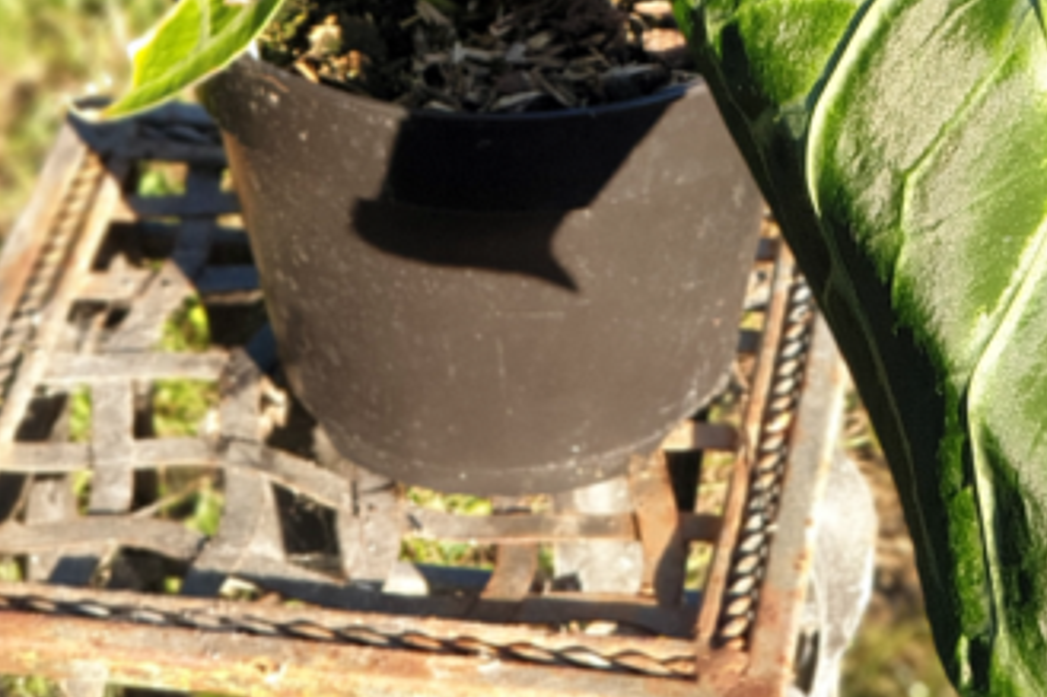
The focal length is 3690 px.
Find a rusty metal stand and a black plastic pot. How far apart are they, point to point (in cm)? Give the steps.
Rusty metal stand: pixel (370, 593), depth: about 97.3 cm
Black plastic pot: pixel (494, 272), depth: about 95.2 cm
Gap across the image: about 9.4 cm
Depth gap = 97.3 - 95.2 = 2.1 cm
Straight-line distance = sqrt(gap across the image^2 + depth gap^2) = sqrt(9.4^2 + 2.1^2) = 9.6 cm
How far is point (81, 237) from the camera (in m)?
1.11
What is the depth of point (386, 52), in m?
0.99
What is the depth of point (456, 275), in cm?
95.3
